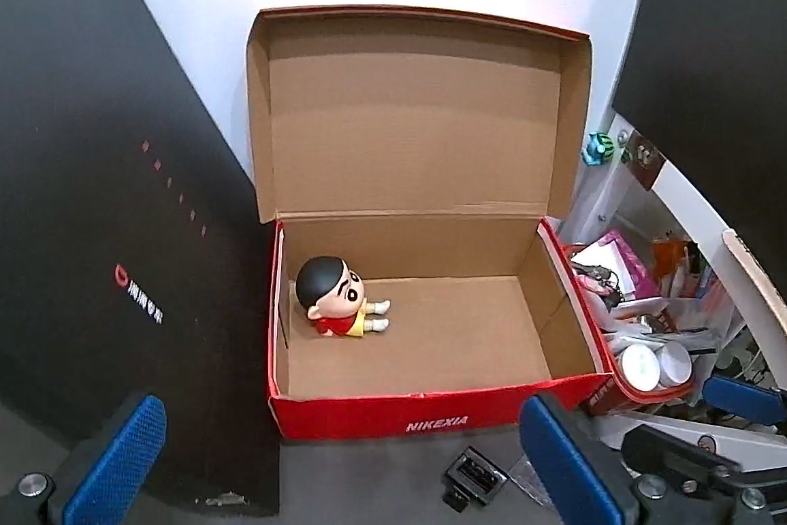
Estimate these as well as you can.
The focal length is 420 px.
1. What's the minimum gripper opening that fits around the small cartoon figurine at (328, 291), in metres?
0.074 metres
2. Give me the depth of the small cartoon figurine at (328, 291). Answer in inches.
16.4 inches
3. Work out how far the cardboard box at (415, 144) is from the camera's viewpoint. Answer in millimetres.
409 millimetres
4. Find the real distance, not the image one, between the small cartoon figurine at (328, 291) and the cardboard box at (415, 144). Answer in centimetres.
17.4 centimetres
